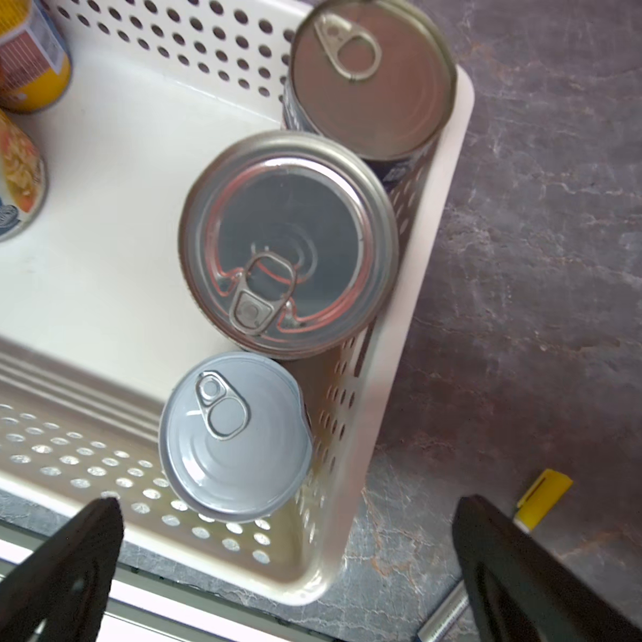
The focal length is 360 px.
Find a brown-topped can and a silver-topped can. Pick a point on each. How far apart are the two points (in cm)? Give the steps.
Brown-topped can: pixel (372, 70), depth: about 15.6 cm
Silver-topped can: pixel (236, 449), depth: about 17.5 cm
Difference across the image: about 17.1 cm
Depth difference = 17.5 - 15.6 = 1.9 cm
Distance = sqrt(difference across the image^2 + depth difference^2) = sqrt(17.1^2 + 1.9^2) = 17.2 cm
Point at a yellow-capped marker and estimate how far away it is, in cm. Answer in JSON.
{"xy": [554, 483], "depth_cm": 23.4}
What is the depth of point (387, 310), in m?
0.169
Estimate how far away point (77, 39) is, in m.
0.262
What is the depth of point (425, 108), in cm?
15.8
